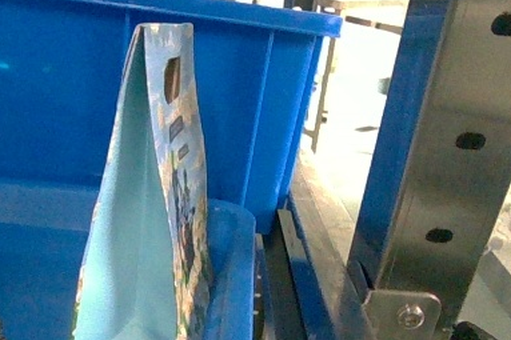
tool tip to the gift bag at x=143, y=292 along axis (cm):
13.2
gripper lateral delta to the gift bag at x=143, y=292 (cm; positive means right):
-2.9
